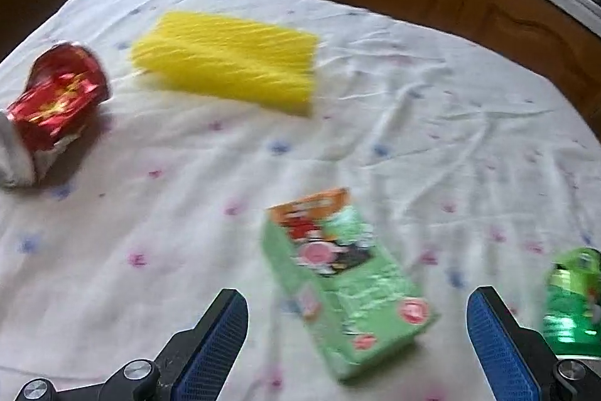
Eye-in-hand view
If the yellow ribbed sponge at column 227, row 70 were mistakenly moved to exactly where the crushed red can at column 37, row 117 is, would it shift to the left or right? Left.
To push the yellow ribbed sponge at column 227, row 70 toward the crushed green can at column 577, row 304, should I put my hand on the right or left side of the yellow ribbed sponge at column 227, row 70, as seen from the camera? Left.
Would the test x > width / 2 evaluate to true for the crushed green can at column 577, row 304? Yes.
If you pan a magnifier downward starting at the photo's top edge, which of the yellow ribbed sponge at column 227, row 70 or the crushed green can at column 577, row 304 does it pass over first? The yellow ribbed sponge.
